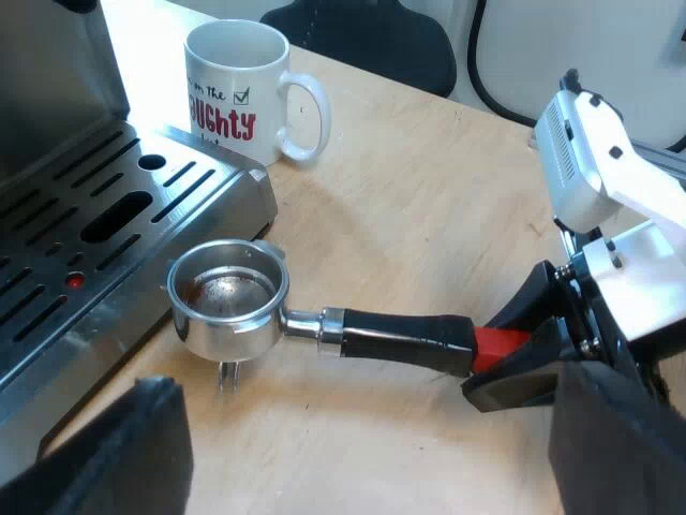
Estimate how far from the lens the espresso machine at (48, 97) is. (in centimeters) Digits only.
42.4
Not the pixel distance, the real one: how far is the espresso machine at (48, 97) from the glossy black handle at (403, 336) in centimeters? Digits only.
28.2
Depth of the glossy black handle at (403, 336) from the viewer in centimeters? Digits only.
33.3
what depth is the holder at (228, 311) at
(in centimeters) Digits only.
34.7
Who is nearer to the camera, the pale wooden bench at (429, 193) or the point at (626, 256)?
point at (626, 256)
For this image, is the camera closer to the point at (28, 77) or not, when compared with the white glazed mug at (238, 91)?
Yes.
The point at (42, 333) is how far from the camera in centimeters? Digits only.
34.0
